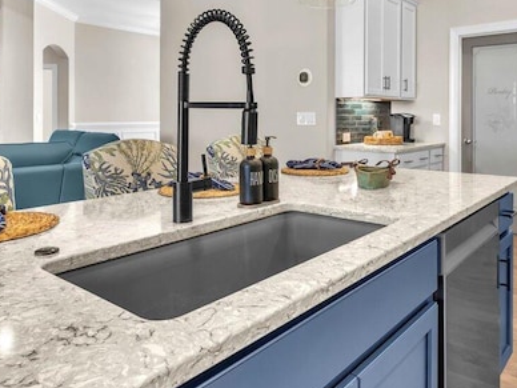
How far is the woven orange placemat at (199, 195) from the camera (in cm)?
152.3
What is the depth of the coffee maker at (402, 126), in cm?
479.7
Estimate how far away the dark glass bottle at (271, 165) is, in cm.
141.7
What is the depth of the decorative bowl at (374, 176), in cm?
166.9
